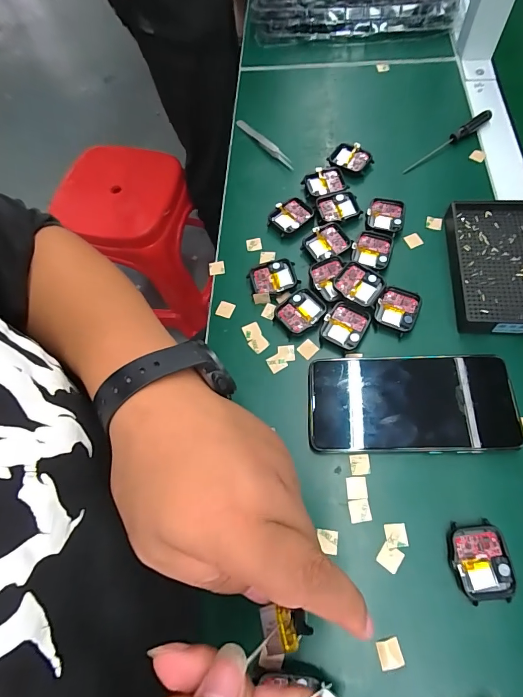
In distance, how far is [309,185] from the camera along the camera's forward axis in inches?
15.97

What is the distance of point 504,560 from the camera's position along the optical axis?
0.815 ft

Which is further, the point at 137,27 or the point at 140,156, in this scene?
the point at 140,156

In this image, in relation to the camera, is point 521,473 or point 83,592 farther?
point 521,473

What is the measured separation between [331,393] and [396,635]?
16.9cm

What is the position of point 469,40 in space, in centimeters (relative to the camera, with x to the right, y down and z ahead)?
(27.7, -40.8, 44.5)

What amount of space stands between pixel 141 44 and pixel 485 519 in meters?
0.845

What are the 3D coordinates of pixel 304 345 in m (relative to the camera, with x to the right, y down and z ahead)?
(0.044, -0.005, 0.340)

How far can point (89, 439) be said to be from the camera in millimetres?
226

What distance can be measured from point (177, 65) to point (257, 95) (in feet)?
0.813

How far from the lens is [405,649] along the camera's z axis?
0.247 m

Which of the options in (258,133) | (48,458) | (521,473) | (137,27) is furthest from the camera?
(137,27)

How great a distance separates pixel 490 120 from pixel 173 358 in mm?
463

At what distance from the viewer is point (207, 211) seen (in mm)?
901

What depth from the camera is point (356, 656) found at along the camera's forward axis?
0.253 meters

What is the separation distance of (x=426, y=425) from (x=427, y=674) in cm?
15.8

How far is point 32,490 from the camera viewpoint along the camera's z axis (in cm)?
18.7

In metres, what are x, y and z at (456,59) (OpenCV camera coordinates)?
(0.268, -0.395, 0.461)

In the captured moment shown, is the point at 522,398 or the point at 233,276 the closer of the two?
the point at 522,398

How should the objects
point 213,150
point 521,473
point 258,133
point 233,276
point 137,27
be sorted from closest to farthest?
1. point 521,473
2. point 233,276
3. point 258,133
4. point 137,27
5. point 213,150

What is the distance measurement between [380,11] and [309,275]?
0.428 m

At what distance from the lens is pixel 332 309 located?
33.9cm

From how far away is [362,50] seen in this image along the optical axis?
0.505 meters
